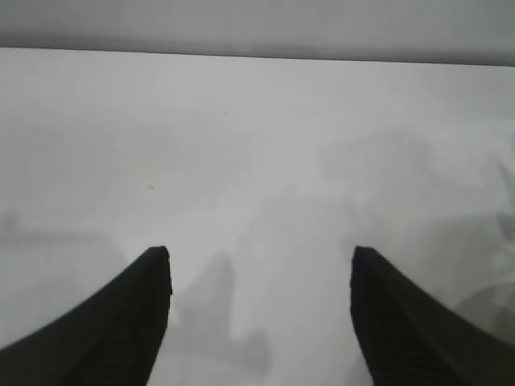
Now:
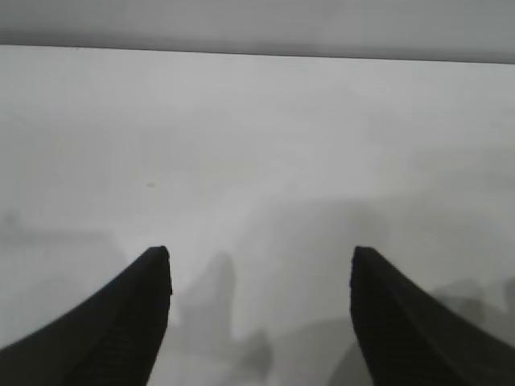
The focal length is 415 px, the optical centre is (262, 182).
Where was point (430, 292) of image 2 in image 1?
[430, 292]
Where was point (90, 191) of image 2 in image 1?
[90, 192]
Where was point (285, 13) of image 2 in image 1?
[284, 15]
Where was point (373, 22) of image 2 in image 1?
[372, 24]
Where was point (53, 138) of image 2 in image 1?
[54, 140]
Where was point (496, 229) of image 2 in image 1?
[496, 230]
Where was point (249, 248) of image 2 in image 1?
[248, 248]
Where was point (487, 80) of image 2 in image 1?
[486, 82]
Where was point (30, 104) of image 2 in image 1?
[32, 105]
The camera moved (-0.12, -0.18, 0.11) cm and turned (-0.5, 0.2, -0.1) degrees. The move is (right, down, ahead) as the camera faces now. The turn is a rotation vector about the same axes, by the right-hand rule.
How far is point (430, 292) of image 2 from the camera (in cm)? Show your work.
In image 1: (430, 292)
Lens distortion: small
Without the rotation = (430, 292) rotated by (0.5, -0.2, 0.1) degrees = (428, 288)
Parallax in y = 288 - 292 = -4 px, too small to triangulate
Depth ≈ 29.6 cm
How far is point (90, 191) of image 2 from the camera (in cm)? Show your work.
In image 1: (90, 192)
Lens distortion: small
Without the rotation = (90, 192) rotated by (0.5, -0.2, 0.1) degrees = (88, 188)
Parallax in y = 188 - 191 = -3 px, too small to triangulate
Depth ≈ 24.1 cm
